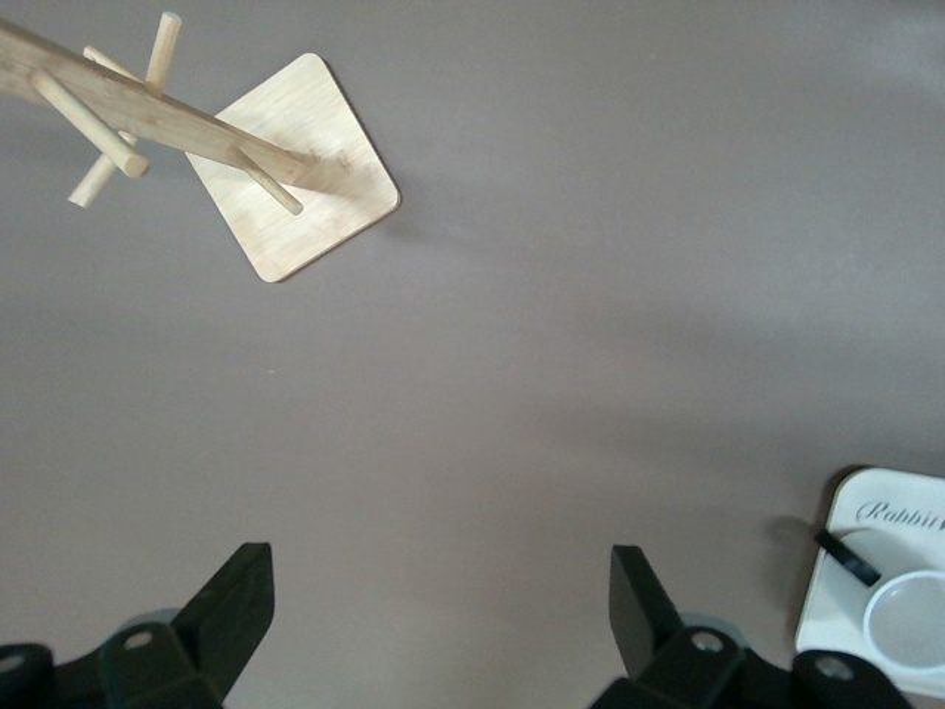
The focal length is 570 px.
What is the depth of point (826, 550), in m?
0.516
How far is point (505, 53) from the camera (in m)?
0.517
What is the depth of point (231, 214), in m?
0.557
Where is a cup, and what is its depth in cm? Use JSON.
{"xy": [904, 631], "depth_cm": 52.0}
